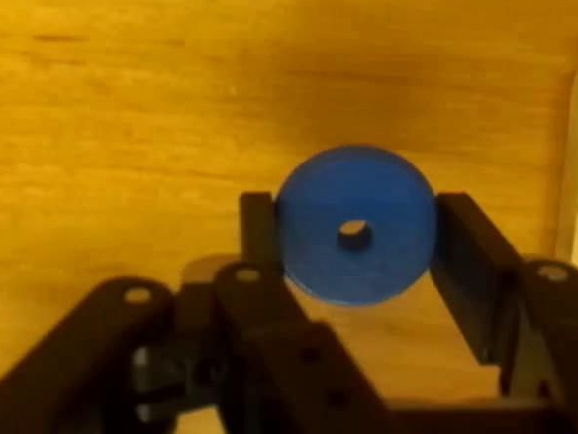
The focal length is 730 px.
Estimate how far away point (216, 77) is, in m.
0.192
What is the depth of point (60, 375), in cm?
9.8
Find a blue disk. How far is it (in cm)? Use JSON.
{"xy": [353, 263], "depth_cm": 16.4}
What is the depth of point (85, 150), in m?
0.199
